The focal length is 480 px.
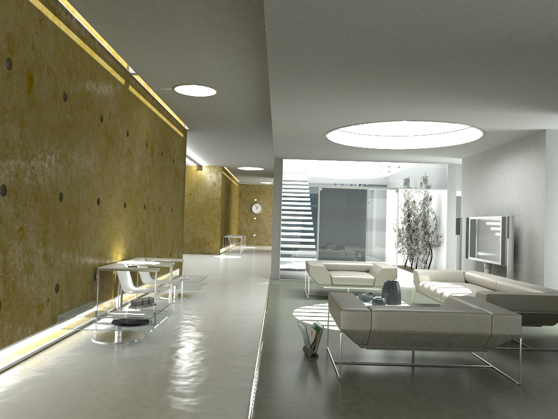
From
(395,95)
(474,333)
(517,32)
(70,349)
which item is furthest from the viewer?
(395,95)

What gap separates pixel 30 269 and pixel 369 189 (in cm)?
782

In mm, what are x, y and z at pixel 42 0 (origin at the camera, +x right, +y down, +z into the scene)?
(-2111, -1858, 4308)

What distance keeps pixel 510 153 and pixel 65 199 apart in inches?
264

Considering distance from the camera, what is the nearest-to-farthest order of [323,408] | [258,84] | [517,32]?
[323,408] → [517,32] → [258,84]

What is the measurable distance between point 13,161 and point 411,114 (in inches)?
180

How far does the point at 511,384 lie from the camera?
3.95m

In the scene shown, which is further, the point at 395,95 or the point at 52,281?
the point at 395,95

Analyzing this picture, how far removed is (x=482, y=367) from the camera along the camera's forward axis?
4.38m

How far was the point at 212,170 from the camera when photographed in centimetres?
1801

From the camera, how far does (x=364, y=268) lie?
8.76m

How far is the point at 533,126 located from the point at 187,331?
5388mm

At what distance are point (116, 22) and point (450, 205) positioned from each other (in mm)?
8214

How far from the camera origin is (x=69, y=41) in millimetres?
4880

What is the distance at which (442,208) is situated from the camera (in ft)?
36.5

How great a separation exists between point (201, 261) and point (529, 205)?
990 centimetres

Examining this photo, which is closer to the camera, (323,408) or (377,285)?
(323,408)

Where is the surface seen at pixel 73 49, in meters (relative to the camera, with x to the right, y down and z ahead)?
(-2.12, -1.65, 4.99)

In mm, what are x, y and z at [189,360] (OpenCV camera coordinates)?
(-807, 1357, 4351)

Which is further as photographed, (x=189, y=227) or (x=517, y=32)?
(x=189, y=227)

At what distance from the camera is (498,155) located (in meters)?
8.35

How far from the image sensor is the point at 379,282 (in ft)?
26.3

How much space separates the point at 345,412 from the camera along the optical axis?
10.7ft
